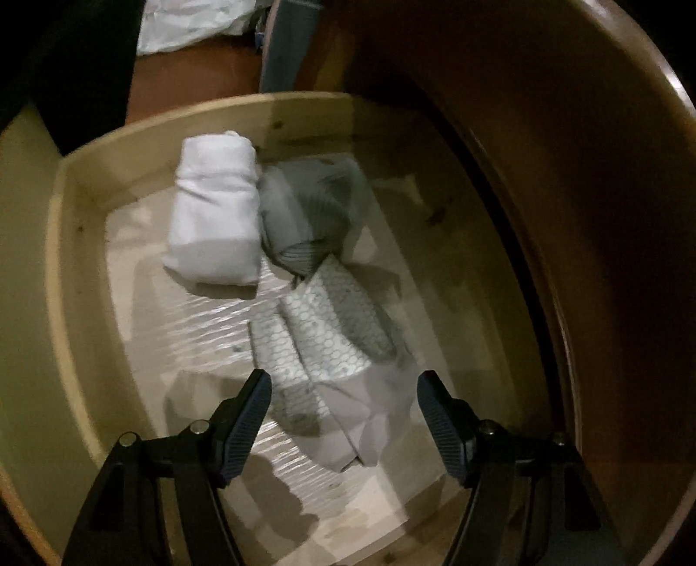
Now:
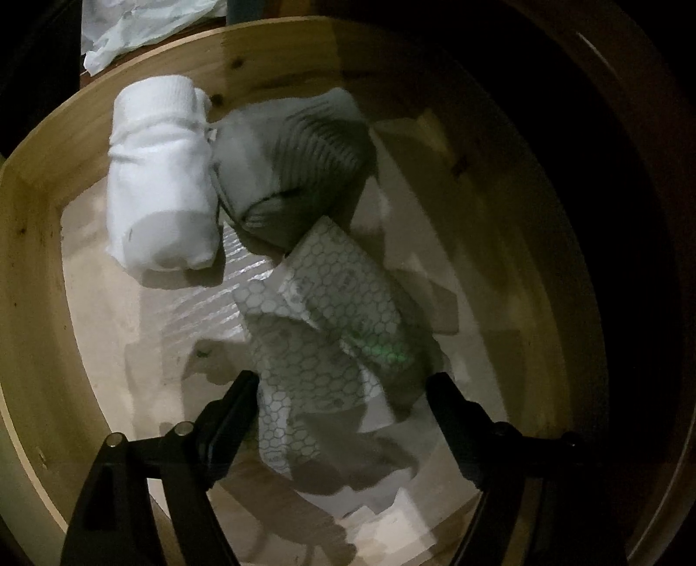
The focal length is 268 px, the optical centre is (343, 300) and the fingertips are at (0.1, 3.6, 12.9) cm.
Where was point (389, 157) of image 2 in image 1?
[379, 210]
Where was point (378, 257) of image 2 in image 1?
[366, 285]
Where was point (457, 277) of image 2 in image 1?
[424, 305]
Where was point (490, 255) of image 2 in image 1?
[450, 290]
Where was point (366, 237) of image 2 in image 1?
[359, 269]
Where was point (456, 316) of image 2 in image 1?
[423, 334]
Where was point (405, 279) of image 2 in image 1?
[385, 304]
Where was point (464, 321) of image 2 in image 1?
[429, 337]
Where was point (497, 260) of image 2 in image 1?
[457, 292]
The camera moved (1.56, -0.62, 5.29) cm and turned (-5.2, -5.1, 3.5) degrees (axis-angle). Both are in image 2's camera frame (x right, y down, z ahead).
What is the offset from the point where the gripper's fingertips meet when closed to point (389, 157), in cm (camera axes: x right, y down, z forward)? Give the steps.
Match in image 1: (379, 210)
Lens distortion: too large to triangulate
Depth by eye ≈ 14.7 cm
Right of the camera ≈ 2.9 cm
Down from the camera ≈ -8.8 cm
From the fingertips = (right, down, depth) − fingertips = (2.9, -8.8, 14.7) − (0.1, 3.6, 12.9) = (2.8, -12.4, 1.8) cm
Between the fingers? no
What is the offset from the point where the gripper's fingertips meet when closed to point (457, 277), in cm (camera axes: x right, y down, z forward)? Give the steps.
Match in image 1: (424, 305)
Lens distortion: small
Corrected for the turn = (424, 305) rotated by (5.2, 5.1, -3.5) degrees = (451, 275)
Disparity in x = 451 − 457 = -6 px, too small to triangulate
Depth by eye ≈ 14.4 cm
Right of the camera ≈ 6.6 cm
Down from the camera ≈ -1.4 cm
From the fingertips = (right, down, depth) − fingertips = (6.6, -1.4, 14.4) − (0.1, 3.6, 12.9) = (6.5, -5.0, 1.5) cm
Between the fingers? no
